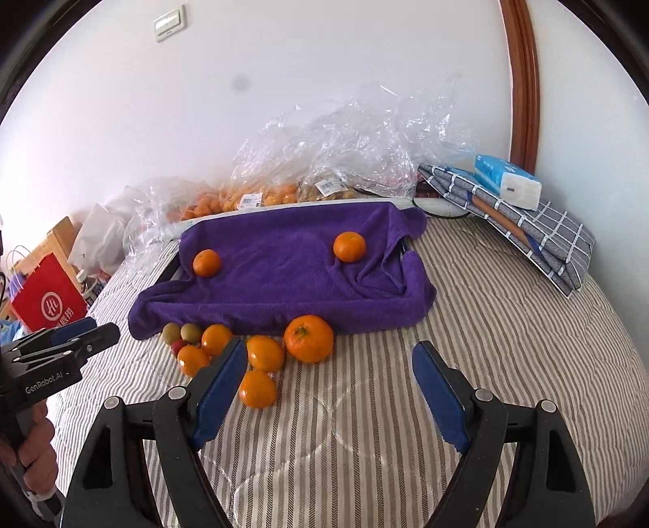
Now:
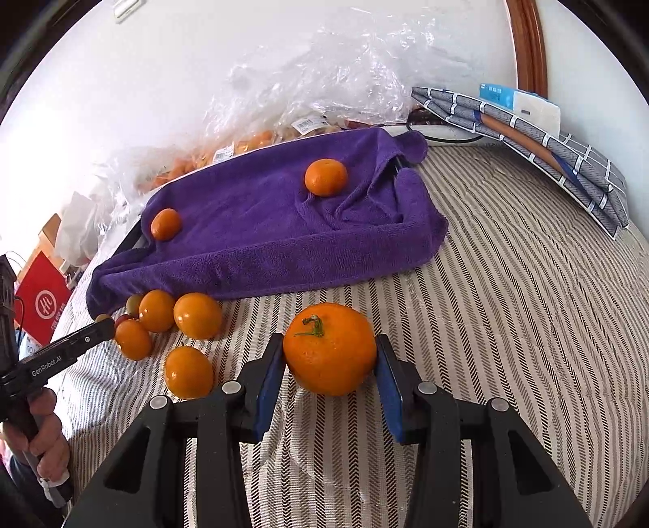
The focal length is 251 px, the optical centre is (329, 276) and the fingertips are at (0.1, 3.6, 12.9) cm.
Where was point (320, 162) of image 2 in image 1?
[346, 235]
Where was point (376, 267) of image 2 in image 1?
[387, 323]
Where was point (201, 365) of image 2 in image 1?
[269, 387]
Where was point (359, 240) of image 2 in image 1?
[378, 307]
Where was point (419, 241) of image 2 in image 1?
[417, 308]
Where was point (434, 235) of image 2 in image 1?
[426, 303]
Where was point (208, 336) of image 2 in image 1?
[273, 370]
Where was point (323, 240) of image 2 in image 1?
[354, 306]
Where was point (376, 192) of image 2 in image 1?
[387, 265]
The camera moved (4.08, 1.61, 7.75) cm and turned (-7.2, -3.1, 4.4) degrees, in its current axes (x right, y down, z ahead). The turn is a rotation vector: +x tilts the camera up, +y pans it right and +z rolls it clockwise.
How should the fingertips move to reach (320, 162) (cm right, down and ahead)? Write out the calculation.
Match in image 1: (346, 235)
Lens distortion: too large to triangulate
Depth ≈ 21.7 cm
Right of the camera ≈ -0.8 cm
Down from the camera ≈ -10.6 cm
From the fingertips = (right, down, depth) - fingertips = (-0.8, -10.6, 21.7) - (0.1, 3.6, 12.9) = (-0.9, -14.2, 8.8) cm
Between the fingers? no
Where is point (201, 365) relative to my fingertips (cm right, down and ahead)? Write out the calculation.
Match in image 1: (269, 387)
Lens distortion: too large to triangulate
Depth ≈ 12.3 cm
Right of the camera ≈ -7.3 cm
Down from the camera ≈ 5.0 cm
From the fingertips = (right, down, depth) - fingertips = (-7.3, 5.0, 12.3) - (0.1, 3.6, 12.9) = (-7.4, 1.4, -0.6) cm
Between the fingers? no
